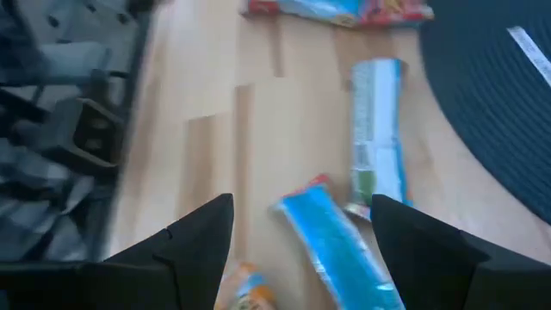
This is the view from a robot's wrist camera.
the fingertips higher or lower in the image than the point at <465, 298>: higher
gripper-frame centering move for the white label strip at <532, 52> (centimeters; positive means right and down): 16.4, -5.6
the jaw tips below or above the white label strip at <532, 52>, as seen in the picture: below
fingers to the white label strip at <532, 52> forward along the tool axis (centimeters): 10.5
